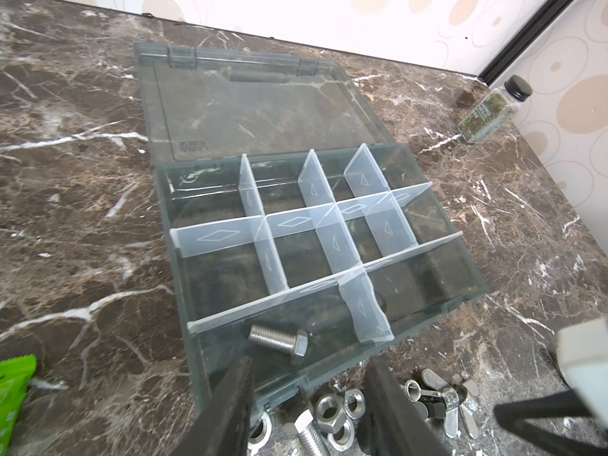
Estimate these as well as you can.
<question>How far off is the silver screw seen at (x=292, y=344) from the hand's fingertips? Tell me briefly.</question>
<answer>Around 132 millimetres to the silver screw seen at (x=292, y=344).</answer>
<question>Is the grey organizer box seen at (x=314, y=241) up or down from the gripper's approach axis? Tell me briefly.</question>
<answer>The gripper should go down.</answer>
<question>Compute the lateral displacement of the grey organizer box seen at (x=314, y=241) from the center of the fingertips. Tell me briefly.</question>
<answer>That's 11 millimetres right.</answer>
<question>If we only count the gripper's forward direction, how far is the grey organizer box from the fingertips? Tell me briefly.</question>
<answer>190 millimetres or so.</answer>
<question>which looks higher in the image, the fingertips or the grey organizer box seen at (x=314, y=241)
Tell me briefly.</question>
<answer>The grey organizer box seen at (x=314, y=241) is higher in the image.</answer>
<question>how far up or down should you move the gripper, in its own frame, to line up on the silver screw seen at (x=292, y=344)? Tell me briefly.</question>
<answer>Move the gripper 93 millimetres down.</answer>
